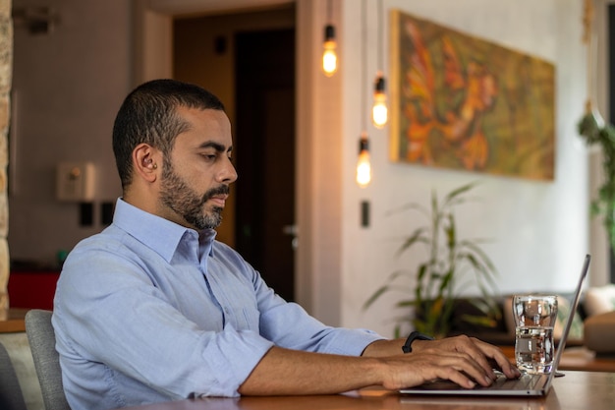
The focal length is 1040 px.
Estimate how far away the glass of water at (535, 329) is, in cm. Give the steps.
Edge pixels: (535, 295), (535, 373)
True span: about 14.2 cm
Apparent span = 373 - 295 = 78 px
Depth = focal length * true span / apparent span = 1040 * 14.2 / 78 = 189.3 cm
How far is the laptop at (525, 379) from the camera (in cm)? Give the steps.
Edge pixels: (399, 393), (589, 254)
True span: about 37.4 cm
Apparent span = sqrt((589 - 399)^2 + (393 - 254)^2) = 235 px
Depth = focal length * true span / apparent span = 1040 * 37.4 / 235 = 165.5 cm
